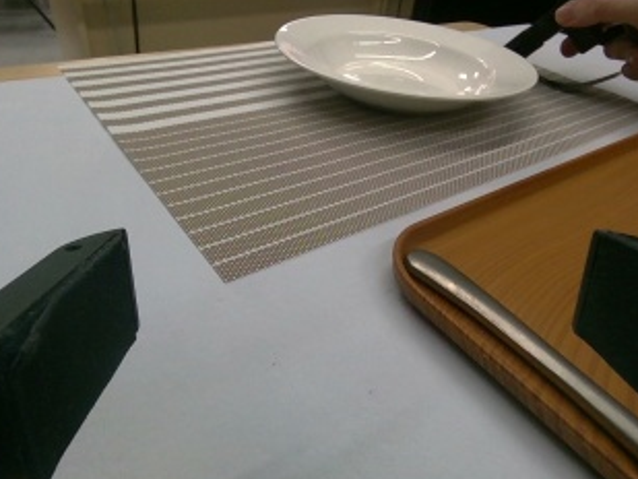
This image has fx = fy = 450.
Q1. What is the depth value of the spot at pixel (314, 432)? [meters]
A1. 0.145 m

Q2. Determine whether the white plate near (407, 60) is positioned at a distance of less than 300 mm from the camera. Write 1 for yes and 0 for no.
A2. 0

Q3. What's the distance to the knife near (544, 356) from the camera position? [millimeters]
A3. 166 mm

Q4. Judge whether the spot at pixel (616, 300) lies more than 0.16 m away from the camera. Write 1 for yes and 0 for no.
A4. 0

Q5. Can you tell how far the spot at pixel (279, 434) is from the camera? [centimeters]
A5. 14.3 cm

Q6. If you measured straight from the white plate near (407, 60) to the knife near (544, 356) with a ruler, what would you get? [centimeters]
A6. 34.1 cm

